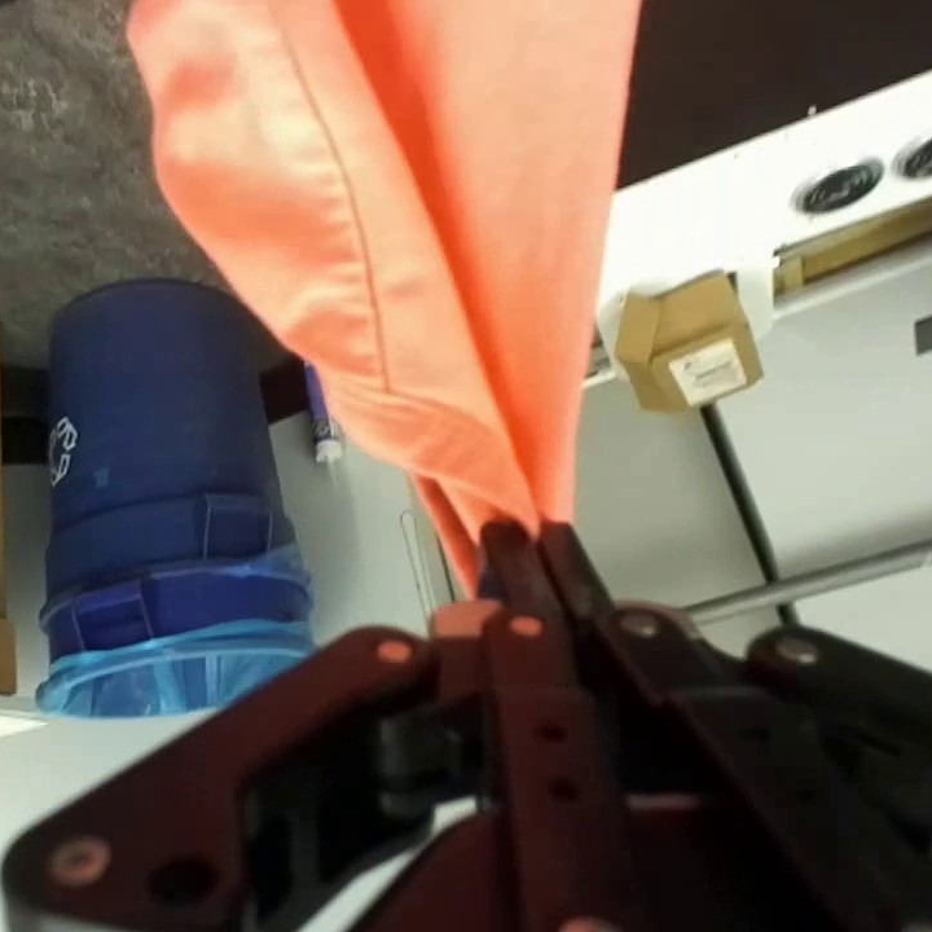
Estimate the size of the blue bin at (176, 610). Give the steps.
Real size ≈ 93.6 cm
Edges: (172, 711), (187, 284)
Size in pixels = √((187 - 172)² + (711 - 284)²) = 427 px
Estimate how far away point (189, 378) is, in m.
2.057
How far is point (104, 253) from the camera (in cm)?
199.6
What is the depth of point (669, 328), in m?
1.606
